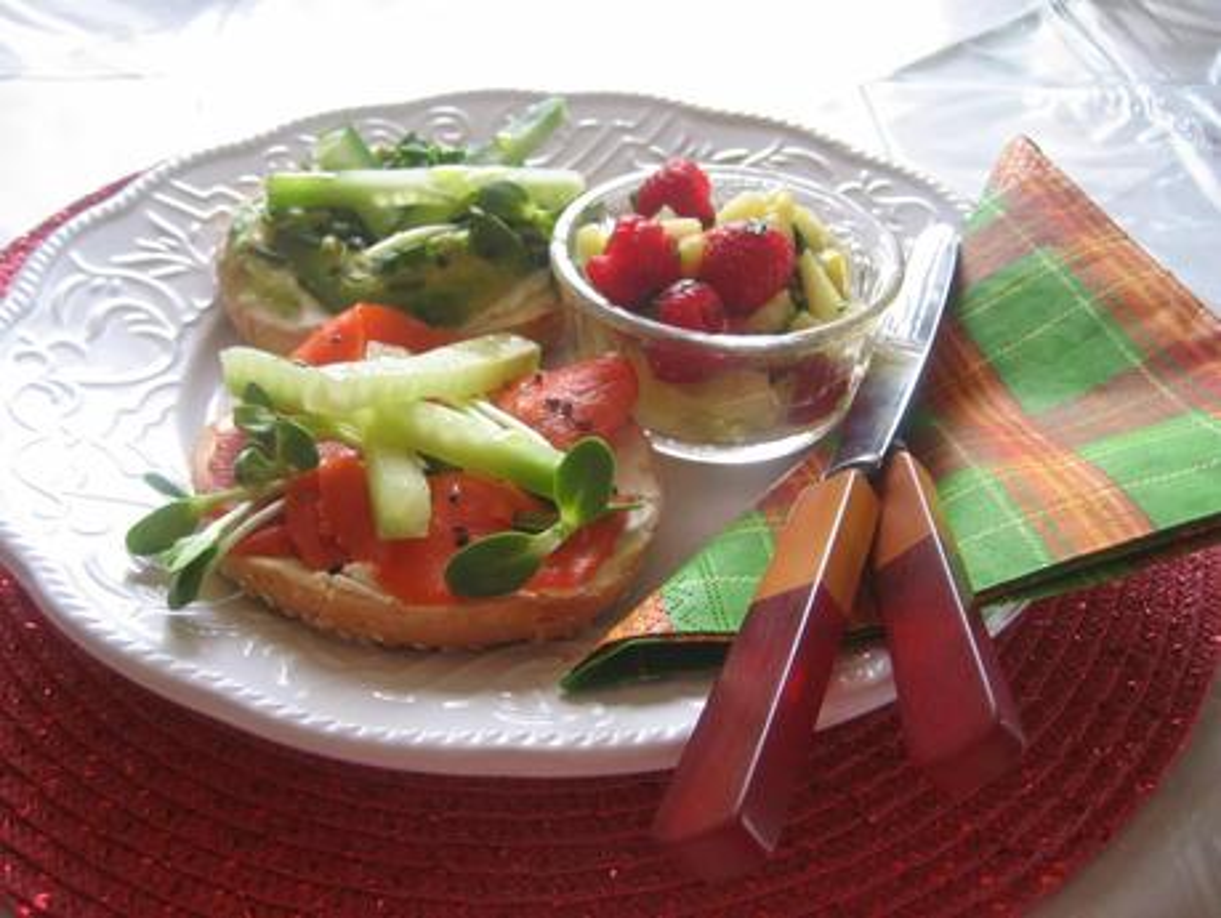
- Kindly provide the distance between the open-faced bagel half at x=458, y=618 and the bagel with tomato at x=432, y=459. In cm, please.
= 4.6
- Estimate depth: the glass bowl at x=746, y=363. In cm, please.
= 60.6
- Depth reading at the cucumber slice at x=384, y=376, in cm?
= 56.5
- Does the bagel with tomato at x=432, y=459 sit beyond the 100 centimetres mark from the camera? Write 1 for yes and 0 for no.
= 0
- What's the 3D distance the knife at x=810, y=608 to the cucumber slice at x=384, y=376, in cm?
= 14.5
- how far away is the open-faced bagel half at x=458, y=618 from the camera in this shot
In cm, please.
= 53.4
